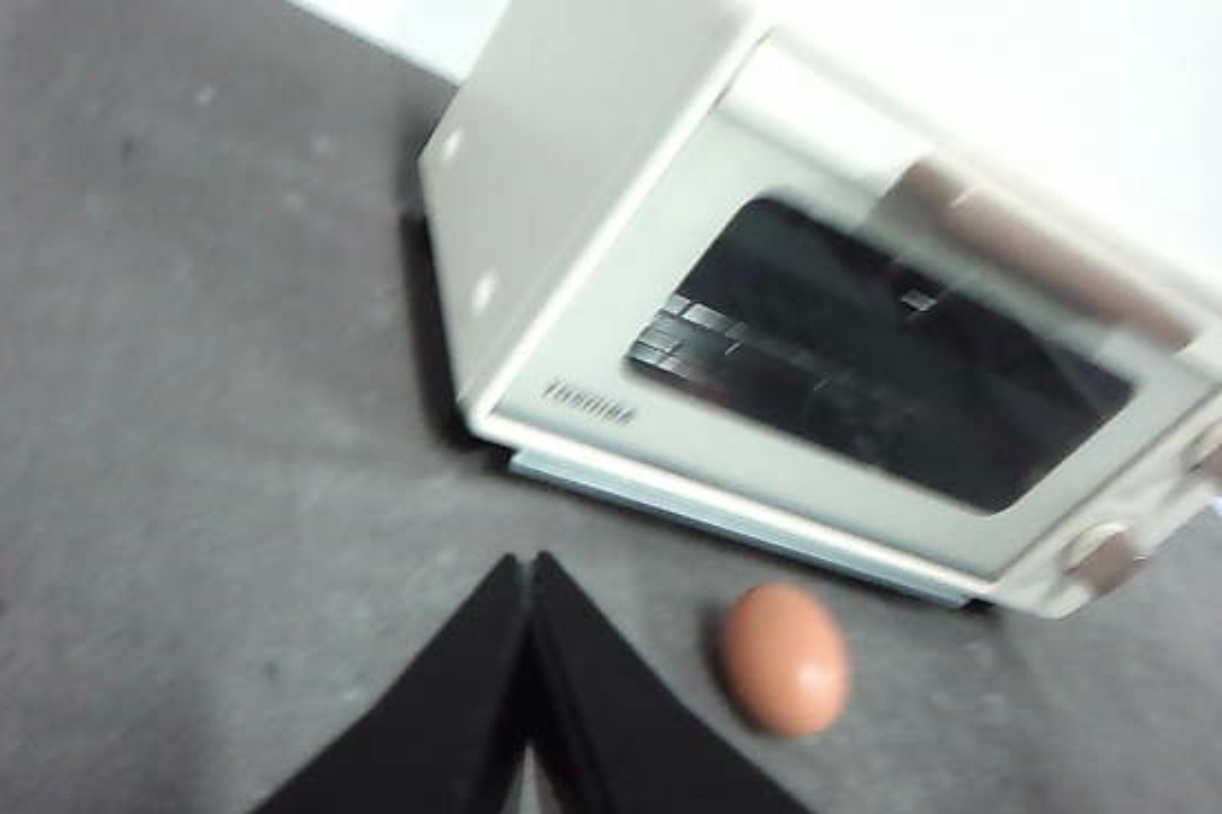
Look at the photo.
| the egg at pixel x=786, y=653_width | 5 cm |
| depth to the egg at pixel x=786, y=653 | 37 cm |
